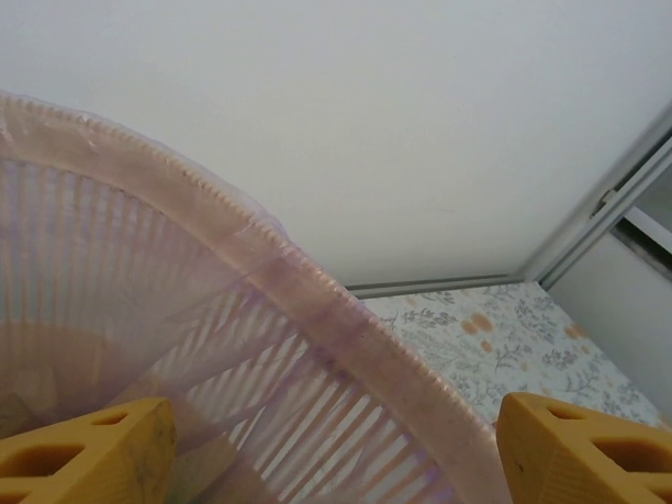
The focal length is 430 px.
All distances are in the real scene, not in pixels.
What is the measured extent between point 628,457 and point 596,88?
70.2 cm

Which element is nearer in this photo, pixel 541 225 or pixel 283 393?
pixel 283 393

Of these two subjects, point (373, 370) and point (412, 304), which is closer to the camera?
point (373, 370)

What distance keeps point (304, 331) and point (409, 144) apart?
1.394ft

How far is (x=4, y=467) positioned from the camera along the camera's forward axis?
0.214ft

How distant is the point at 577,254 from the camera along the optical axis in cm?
89.1

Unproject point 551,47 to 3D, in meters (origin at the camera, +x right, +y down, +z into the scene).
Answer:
(0.261, -0.247, 0.526)

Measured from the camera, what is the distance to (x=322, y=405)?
152 millimetres

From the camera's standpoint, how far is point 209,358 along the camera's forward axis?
17.5 cm

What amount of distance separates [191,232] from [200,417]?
0.281 ft

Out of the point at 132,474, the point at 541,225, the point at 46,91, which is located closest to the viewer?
the point at 132,474

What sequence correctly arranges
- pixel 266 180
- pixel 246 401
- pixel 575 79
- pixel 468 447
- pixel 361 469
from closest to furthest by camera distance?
pixel 468 447 < pixel 361 469 < pixel 246 401 < pixel 266 180 < pixel 575 79

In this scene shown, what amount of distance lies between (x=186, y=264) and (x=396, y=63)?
0.356 metres

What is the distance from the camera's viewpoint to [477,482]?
123 millimetres

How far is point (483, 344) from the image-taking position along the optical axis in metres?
0.671

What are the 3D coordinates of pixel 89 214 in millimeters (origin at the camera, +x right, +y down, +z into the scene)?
(-93, -14, 161)

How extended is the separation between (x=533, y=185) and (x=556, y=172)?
4.8 centimetres

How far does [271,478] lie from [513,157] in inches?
23.96

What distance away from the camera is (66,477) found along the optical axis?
60 mm

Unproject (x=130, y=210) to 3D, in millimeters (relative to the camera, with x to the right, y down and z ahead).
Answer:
(-77, -16, 160)

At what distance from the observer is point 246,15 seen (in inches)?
13.41

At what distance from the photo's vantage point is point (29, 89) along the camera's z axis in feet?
1.007
